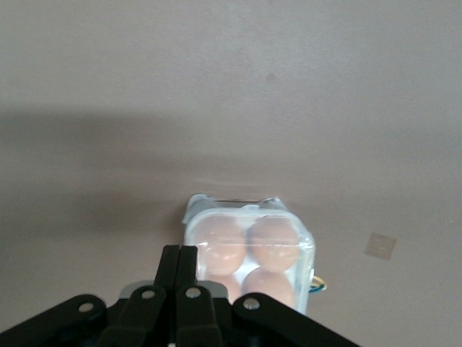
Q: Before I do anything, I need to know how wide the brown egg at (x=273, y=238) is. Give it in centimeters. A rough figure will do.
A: About 4 cm.
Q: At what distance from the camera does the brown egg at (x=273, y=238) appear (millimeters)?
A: About 272 mm.
